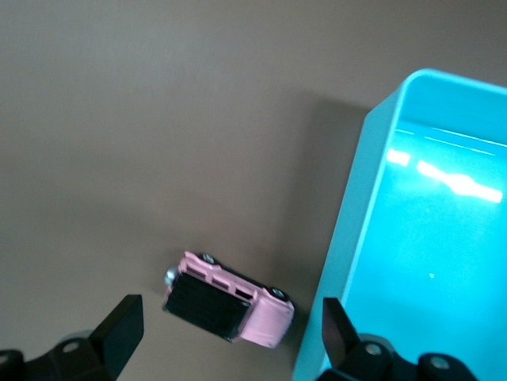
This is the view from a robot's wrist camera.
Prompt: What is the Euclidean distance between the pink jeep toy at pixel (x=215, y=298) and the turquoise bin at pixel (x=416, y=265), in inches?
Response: 8 inches

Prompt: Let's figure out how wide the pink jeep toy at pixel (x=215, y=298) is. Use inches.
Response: 2 inches

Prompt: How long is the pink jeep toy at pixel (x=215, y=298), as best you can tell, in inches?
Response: 5 inches

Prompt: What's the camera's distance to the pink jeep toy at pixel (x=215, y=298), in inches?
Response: 11 inches

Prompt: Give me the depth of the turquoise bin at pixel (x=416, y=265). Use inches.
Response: 12 inches

